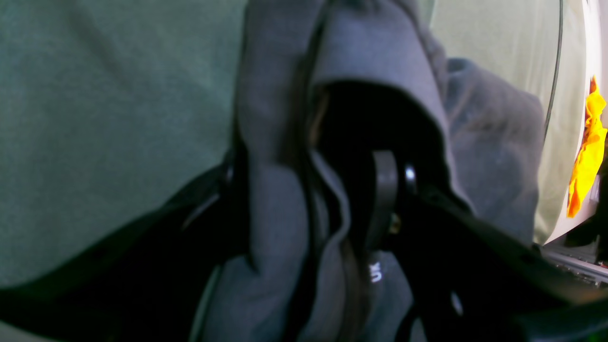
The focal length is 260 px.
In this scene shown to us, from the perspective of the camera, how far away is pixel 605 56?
1.555 feet
